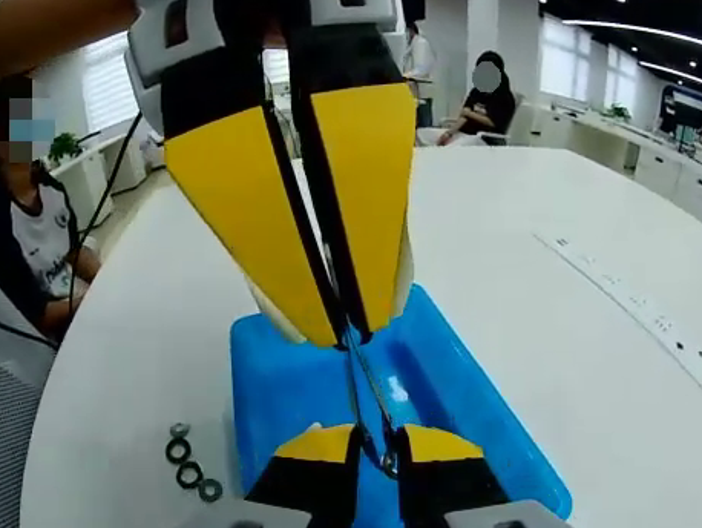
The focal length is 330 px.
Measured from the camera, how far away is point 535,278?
0.940 feet

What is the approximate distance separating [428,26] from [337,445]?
4.813 metres

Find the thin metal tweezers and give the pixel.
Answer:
(367,393)

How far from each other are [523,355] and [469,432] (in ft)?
0.305

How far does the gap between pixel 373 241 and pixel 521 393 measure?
18.9 cm

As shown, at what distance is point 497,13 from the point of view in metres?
2.760

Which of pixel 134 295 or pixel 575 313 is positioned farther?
pixel 134 295

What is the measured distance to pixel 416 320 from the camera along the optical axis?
20.3cm

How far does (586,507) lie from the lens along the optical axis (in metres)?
0.105

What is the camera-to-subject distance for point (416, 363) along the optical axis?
0.205 m

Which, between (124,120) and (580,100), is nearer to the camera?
(124,120)

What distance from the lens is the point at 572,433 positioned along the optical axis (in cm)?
14.8

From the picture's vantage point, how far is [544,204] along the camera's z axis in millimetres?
442

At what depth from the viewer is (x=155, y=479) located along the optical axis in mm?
140

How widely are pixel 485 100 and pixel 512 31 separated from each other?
92.13 inches

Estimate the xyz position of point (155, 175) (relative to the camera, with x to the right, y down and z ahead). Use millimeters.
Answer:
(-2708, -1226, 3770)

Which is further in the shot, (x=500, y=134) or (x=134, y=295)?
(x=500, y=134)

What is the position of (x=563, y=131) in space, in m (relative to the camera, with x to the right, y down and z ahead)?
(1.909, -1.261, 2.334)
